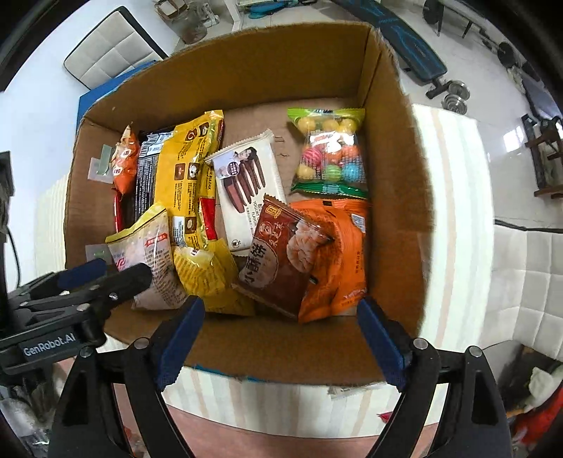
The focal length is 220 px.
i need the depth for pixel (426,179)
Measure in inches. 4 inches
Compute the depth of pixel (398,283) in camera coordinates. Measure in inches. 5 inches
Depth estimate for pixel (264,74), please. Measure in inches. 6 inches
